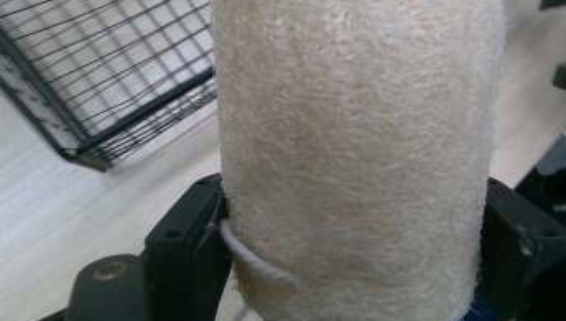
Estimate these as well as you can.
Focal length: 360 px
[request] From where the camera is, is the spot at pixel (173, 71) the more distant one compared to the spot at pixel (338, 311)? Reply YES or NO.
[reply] YES.
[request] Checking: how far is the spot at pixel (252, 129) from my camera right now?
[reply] 6.5cm.
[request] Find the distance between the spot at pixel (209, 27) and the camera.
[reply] 23.2cm.
